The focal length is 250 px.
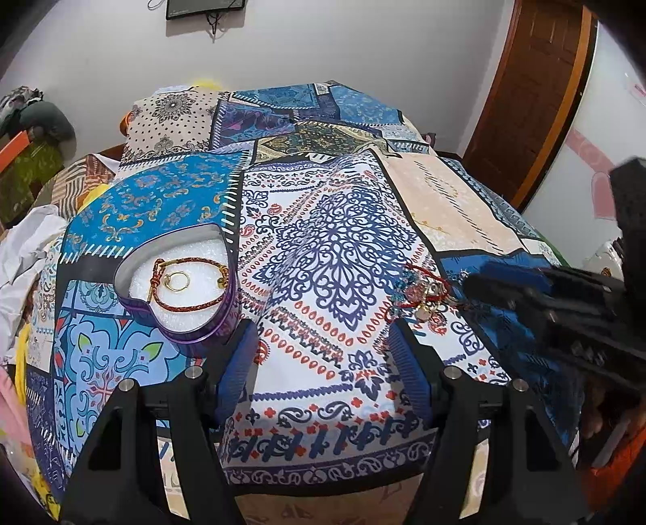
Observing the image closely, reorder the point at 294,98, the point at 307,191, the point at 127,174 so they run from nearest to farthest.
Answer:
1. the point at 307,191
2. the point at 127,174
3. the point at 294,98

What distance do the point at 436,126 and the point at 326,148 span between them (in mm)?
1778

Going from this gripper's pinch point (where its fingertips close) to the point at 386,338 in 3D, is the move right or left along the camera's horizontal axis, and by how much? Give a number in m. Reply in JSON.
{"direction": "right", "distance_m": 0.035}

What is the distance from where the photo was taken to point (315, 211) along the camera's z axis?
0.746ft

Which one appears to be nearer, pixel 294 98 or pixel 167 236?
pixel 167 236

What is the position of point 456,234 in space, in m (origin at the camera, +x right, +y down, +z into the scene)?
(0.122, -0.024, 0.205)

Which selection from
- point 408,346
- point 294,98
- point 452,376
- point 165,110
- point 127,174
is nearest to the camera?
point 452,376

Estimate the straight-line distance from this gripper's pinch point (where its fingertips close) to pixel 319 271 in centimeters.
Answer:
3.8

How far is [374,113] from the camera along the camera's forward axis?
0.619 m

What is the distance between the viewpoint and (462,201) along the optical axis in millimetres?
290

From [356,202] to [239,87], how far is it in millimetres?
1340

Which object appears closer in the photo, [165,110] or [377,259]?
[377,259]

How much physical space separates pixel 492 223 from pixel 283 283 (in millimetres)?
270

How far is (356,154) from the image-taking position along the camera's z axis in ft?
0.925

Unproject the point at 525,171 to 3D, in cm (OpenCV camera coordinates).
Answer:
(138.2, -61.2, 120.4)

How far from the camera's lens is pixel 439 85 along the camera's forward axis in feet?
4.351

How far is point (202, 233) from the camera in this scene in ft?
0.602

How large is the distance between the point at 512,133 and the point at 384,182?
1.852 m

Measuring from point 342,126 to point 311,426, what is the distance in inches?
20.22

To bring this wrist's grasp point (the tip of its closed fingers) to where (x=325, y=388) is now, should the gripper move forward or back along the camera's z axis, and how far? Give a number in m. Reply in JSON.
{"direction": "back", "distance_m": 0.024}

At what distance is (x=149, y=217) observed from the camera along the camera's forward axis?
0.700 feet

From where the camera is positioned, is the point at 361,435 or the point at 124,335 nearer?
the point at 361,435

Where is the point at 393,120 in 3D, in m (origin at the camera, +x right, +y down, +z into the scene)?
(0.203, -0.410, 0.622)

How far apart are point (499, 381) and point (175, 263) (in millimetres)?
228

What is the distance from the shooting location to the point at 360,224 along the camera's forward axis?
0.185 metres

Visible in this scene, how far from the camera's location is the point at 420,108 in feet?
4.853

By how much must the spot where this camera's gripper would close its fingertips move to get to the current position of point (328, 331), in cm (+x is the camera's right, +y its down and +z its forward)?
(0.3, 0.4, 0.2)
